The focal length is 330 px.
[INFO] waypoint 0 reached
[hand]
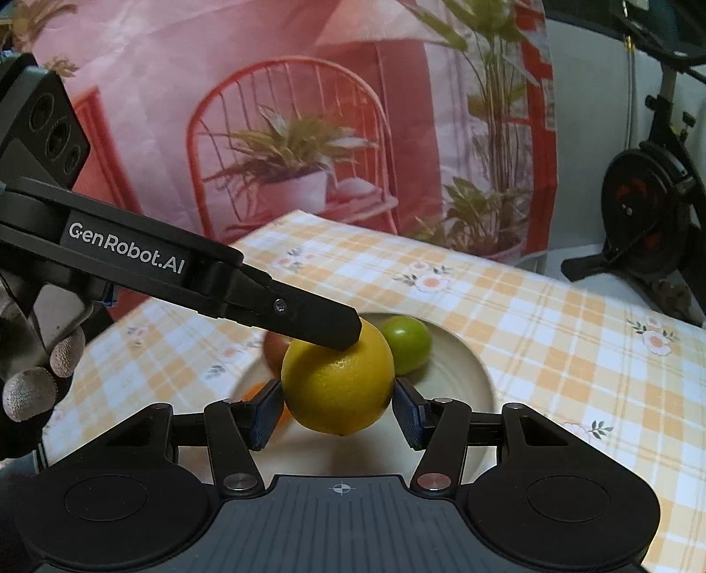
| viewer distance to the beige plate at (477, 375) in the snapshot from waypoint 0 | 22.0 centimeters |
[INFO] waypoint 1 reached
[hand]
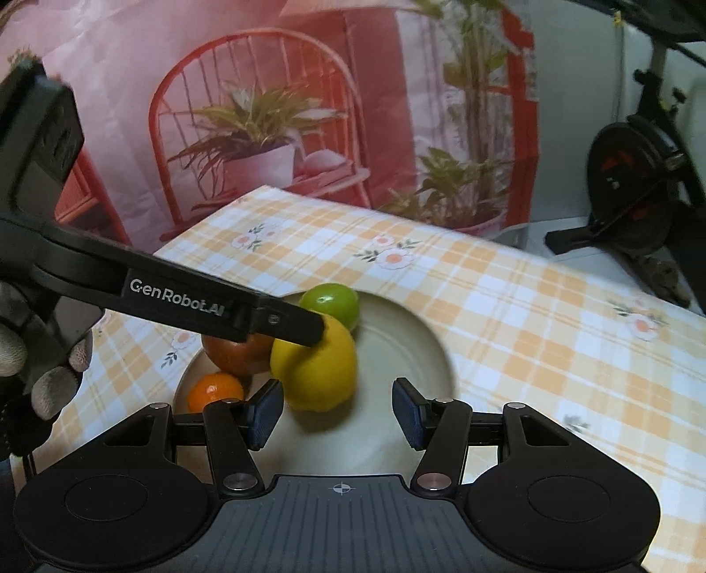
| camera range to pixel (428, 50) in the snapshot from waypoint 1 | 50.2 centimeters |
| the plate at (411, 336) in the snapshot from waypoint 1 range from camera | 22.9 centimeters |
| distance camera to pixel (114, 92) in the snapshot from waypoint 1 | 40.0 centimeters |
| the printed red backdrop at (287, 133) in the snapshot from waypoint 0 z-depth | 56.6 centimeters |
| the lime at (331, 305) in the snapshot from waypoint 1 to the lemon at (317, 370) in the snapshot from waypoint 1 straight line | 6.4 centimeters |
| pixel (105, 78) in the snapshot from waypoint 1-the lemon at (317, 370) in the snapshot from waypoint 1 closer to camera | the lemon at (317, 370) in the snapshot from waypoint 1 |
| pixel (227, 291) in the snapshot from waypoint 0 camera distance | 8.6 centimeters |
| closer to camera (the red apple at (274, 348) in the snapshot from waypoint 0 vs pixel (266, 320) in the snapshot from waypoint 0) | pixel (266, 320) in the snapshot from waypoint 0 |
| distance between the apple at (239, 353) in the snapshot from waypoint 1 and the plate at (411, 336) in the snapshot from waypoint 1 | 12.0 centimeters |
